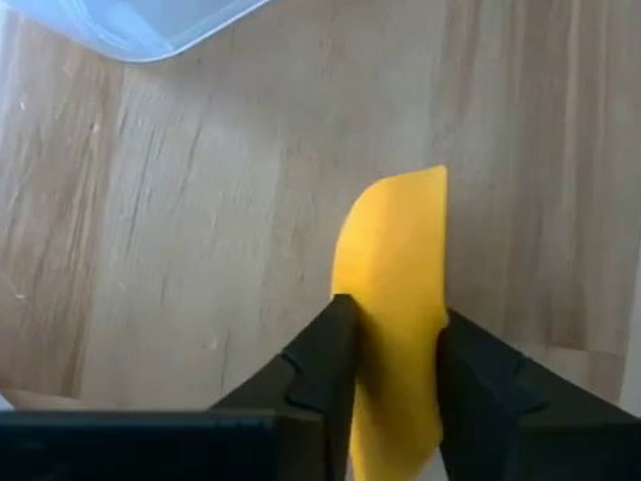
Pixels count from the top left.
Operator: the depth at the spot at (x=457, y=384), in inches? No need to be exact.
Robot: Around 3 in.
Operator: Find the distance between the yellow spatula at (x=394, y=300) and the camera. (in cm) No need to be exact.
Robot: Around 9 cm.
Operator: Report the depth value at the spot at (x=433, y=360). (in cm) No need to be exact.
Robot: Around 9 cm.
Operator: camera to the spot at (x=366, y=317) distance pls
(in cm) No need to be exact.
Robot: Around 9 cm.
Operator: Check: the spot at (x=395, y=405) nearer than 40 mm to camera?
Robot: No.
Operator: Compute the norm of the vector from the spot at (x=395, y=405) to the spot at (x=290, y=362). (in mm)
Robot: Around 29 mm.
